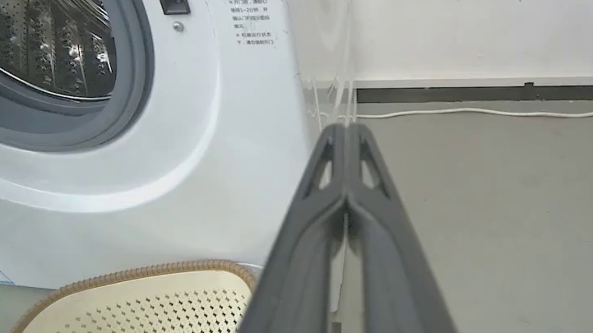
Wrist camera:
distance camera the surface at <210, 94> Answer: Roughly 382 millimetres from the viewpoint.
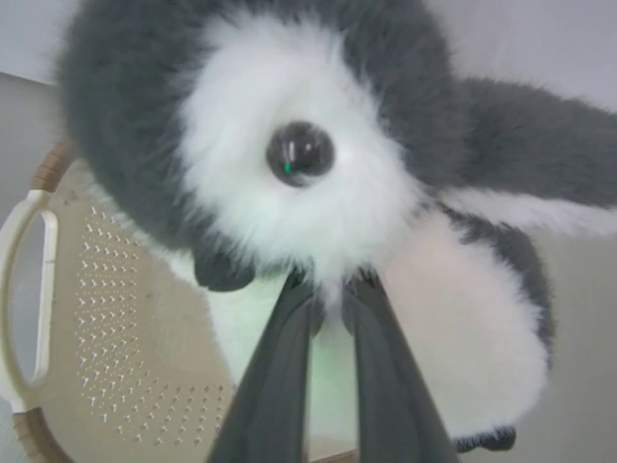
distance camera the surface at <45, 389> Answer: Roughly 180 millimetres from the viewpoint.
